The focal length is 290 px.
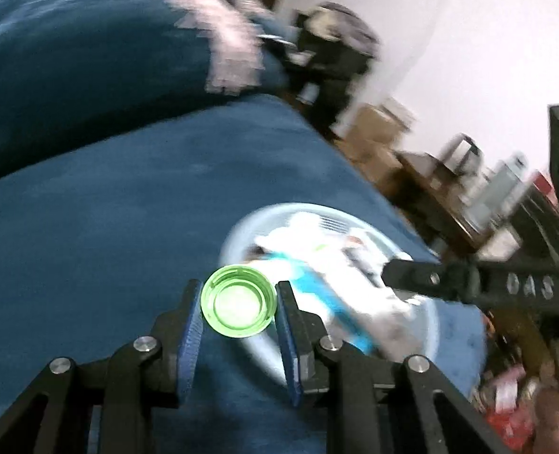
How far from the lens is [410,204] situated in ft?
4.772

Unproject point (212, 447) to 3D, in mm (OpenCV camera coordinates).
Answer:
(-53, 201, 205)

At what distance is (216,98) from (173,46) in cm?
18.4

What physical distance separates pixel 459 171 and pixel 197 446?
1545 mm

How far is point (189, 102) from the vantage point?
1.817 feet

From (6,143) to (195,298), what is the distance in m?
0.415

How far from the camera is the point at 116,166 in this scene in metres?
0.406

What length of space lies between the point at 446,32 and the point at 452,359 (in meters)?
1.738

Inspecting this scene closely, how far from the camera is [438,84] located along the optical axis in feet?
4.540

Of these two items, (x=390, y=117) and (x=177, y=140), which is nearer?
(x=177, y=140)

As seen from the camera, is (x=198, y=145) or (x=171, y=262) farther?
(x=198, y=145)

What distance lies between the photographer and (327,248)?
290 millimetres

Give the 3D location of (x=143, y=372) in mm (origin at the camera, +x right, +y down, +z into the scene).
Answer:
(-34, 39, 64)

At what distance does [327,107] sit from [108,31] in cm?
153.4

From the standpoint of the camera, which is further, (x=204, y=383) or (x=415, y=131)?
(x=415, y=131)

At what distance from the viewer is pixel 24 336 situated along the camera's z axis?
19.4cm

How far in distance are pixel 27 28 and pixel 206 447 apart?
0.562 m

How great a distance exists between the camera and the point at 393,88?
161.1cm

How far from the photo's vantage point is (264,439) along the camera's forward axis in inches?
8.88

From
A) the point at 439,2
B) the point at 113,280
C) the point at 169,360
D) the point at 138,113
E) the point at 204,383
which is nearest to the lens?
the point at 169,360

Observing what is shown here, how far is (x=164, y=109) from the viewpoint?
0.507 m

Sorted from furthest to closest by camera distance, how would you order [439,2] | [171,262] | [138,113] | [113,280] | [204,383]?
[439,2] → [138,113] → [171,262] → [113,280] → [204,383]

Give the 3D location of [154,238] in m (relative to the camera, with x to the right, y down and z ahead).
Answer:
(-0.159, 0.016, 0.349)
